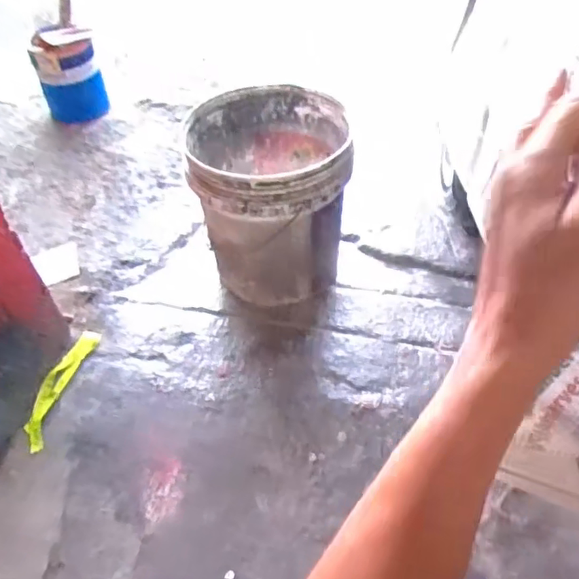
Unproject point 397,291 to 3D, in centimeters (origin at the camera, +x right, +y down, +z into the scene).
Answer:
(20.7, 0.5, 105.1)

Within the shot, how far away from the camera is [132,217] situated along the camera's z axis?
119.9 cm

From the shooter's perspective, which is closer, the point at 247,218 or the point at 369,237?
the point at 247,218

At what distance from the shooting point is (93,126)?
1384 millimetres

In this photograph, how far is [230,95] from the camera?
3.216ft

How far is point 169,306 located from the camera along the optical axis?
1.06m

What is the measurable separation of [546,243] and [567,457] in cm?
31.5

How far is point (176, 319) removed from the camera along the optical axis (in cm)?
102.4

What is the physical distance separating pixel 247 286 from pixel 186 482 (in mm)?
366

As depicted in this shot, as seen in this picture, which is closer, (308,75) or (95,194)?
(95,194)

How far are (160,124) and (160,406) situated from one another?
794 millimetres

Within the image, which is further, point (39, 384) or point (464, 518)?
point (39, 384)

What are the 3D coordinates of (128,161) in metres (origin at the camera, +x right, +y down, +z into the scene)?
(-0.385, -0.306, 1.304)

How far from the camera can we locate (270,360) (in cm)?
95.0

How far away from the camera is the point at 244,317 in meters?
1.02

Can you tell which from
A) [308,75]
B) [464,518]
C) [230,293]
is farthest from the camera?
[308,75]

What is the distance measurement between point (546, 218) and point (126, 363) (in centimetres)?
80.8

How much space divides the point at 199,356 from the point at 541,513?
0.58 m

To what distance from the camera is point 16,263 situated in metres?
0.80

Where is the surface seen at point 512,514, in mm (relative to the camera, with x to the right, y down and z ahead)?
(311, 315, 763)

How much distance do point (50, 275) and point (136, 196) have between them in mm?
281

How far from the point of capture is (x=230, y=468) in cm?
81.1

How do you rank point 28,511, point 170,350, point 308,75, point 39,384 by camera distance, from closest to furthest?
point 28,511, point 39,384, point 170,350, point 308,75
